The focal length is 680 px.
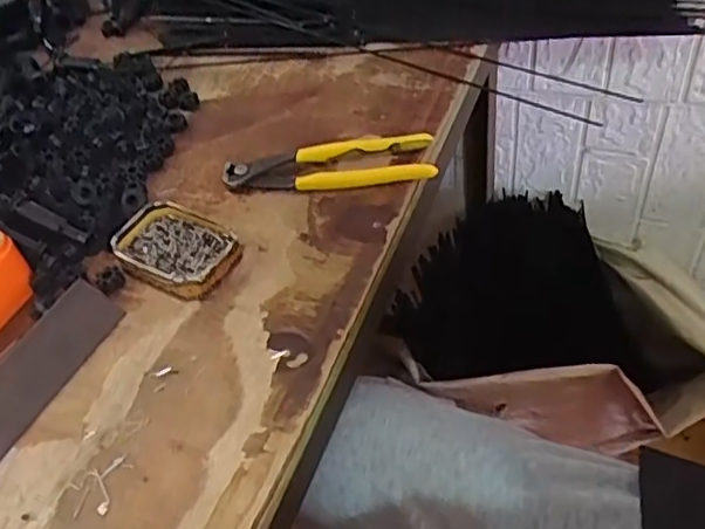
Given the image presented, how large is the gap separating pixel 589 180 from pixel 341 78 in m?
0.337

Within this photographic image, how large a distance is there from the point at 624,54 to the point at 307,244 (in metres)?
0.393

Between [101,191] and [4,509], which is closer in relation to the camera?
[4,509]

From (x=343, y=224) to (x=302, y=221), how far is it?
0.033m

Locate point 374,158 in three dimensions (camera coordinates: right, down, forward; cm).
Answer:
(1.7, -8.4, 53.8)

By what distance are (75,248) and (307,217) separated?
0.171 m

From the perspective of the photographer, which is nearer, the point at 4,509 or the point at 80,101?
the point at 4,509

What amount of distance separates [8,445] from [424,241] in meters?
0.497

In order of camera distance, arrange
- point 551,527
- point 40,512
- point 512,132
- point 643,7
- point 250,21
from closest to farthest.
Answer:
1. point 40,512
2. point 551,527
3. point 643,7
4. point 250,21
5. point 512,132

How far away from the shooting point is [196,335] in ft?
1.473

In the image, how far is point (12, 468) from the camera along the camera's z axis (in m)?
0.400

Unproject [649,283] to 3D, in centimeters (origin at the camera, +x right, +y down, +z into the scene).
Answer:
(34.8, 2.3, 79.6)

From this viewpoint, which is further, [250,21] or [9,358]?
[250,21]

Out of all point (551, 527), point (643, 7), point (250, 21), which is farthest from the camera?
point (250, 21)

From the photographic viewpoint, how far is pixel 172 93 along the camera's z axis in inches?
24.77

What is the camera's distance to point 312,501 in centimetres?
46.9

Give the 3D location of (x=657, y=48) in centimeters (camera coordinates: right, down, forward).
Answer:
(27.8, -19.7, 61.9)

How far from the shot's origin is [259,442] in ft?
1.282

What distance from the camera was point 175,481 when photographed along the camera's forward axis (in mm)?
384

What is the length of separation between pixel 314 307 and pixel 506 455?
0.524 feet

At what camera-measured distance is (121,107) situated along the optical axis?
603 millimetres

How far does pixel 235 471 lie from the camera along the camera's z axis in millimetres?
380

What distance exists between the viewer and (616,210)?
80.5 centimetres
